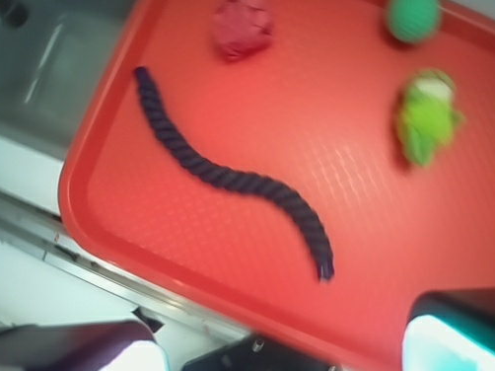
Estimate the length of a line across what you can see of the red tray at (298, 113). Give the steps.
Actual span: about 25.5 cm
Opposite edges: (266, 332), (395, 42)
Span in pixels = sqrt((395 - 266)^2 + (332 - 42)^2) = 317 px
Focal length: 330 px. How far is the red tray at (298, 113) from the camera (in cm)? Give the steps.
Depth = focal length * actual span / span in pixels = 330 * 25.5 / 317 = 26.5 cm
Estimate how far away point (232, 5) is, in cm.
23.2
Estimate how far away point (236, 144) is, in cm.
26.3
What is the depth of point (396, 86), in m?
0.262
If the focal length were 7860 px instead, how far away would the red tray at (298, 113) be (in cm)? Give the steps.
Depth = focal length * actual span / span in pixels = 7860 * 25.5 / 317 = 632.3 cm
